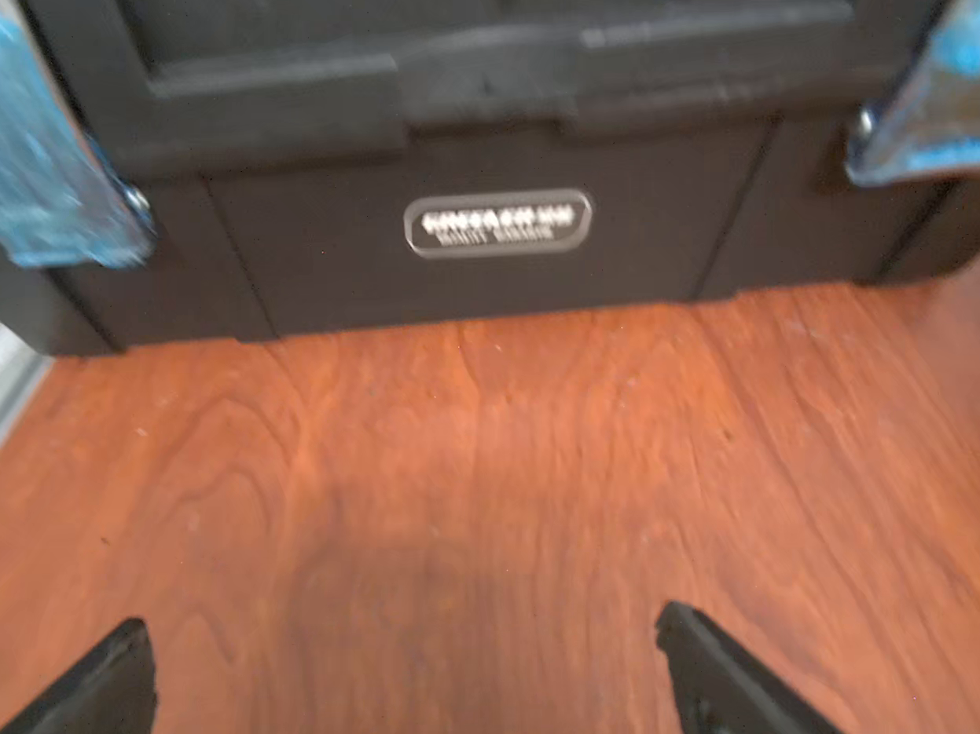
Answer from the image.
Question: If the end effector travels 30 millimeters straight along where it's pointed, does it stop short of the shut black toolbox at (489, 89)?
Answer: yes

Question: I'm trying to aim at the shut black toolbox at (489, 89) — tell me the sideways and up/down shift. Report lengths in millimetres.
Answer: Go 18 millimeters right and 77 millimeters up.

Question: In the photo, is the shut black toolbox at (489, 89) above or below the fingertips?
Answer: In the photo, the shut black toolbox at (489, 89) is above the fingertips.

